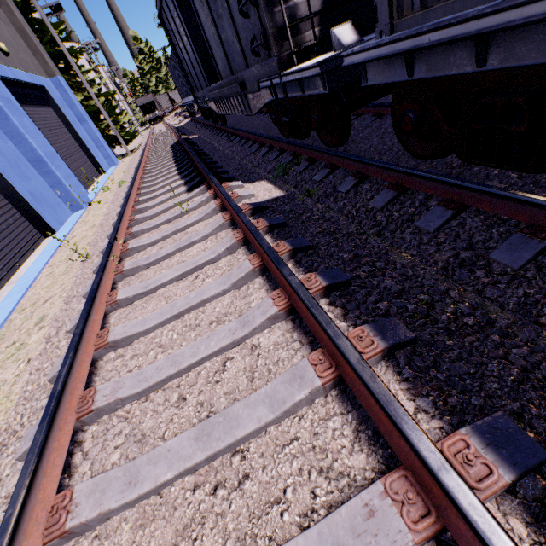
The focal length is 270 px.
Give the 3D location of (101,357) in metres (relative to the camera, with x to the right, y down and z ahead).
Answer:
(-1.76, 0.86, 2.80)

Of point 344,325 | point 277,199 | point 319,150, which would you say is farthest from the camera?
point 319,150

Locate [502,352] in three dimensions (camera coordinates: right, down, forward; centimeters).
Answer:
(139, 48, 165)

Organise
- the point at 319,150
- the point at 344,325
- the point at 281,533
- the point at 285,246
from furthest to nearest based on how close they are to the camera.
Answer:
the point at 319,150 → the point at 285,246 → the point at 344,325 → the point at 281,533

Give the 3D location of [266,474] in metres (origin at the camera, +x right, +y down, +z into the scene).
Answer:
(-0.04, 1.13, 1.53)

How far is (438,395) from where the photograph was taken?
152cm

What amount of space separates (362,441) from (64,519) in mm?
1734

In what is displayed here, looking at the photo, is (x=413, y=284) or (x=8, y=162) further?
(x=8, y=162)

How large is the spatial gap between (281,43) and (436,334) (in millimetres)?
4656

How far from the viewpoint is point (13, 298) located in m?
5.20

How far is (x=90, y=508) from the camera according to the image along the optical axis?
1.58 m

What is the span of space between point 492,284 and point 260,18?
475 cm

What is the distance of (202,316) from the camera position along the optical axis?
2.78 meters

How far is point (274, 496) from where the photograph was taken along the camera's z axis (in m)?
1.45

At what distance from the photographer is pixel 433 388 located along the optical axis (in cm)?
157

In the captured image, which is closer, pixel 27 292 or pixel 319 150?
pixel 319 150

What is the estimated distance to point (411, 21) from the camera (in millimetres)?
2449

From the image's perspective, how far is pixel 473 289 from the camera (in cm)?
208

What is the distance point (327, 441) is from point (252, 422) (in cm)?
46

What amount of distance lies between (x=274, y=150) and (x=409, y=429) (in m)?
6.86

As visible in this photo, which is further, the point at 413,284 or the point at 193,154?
the point at 193,154

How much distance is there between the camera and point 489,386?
4.96 ft

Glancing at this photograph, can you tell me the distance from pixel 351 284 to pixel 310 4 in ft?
14.5
